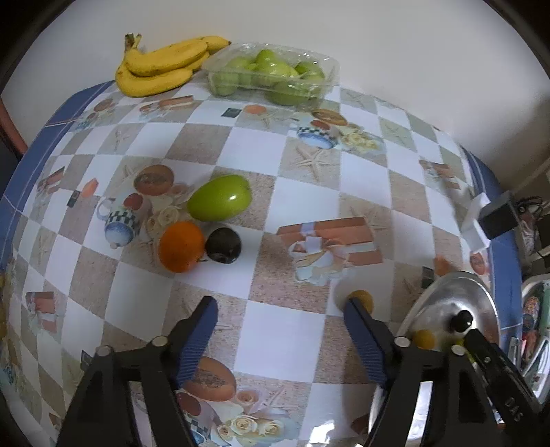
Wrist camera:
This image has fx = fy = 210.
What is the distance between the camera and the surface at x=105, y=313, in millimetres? The surface at x=105, y=313 is at a depth of 142 millimetres.
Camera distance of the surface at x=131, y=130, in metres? The surface at x=131, y=130 has a depth from the camera of 0.213 metres.
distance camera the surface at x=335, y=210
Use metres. The surface at x=335, y=210 sits 0.201 metres from the camera.
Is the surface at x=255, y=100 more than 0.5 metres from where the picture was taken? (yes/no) No
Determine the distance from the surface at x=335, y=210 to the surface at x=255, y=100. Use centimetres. The vector from the surface at x=335, y=210 to the surface at x=255, y=100 has a length of 19.8 centimetres.
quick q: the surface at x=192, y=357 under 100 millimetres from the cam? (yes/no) Yes
